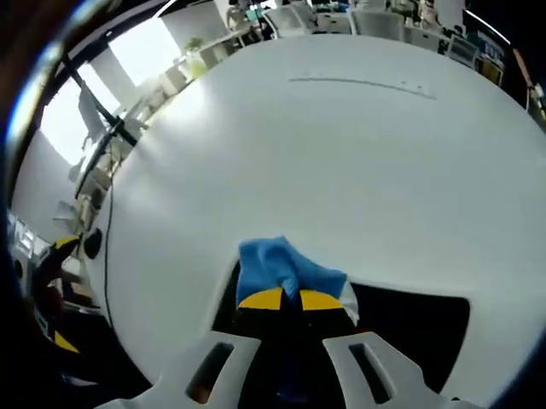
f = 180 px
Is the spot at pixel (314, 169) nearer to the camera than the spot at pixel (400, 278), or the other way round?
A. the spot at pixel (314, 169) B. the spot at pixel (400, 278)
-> B
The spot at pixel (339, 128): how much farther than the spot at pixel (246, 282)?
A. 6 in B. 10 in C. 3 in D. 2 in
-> C
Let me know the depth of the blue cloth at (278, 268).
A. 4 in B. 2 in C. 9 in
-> A
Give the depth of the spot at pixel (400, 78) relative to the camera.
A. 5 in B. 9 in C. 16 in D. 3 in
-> B
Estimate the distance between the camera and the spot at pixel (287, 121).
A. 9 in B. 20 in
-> A
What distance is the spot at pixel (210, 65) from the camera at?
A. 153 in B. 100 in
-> B
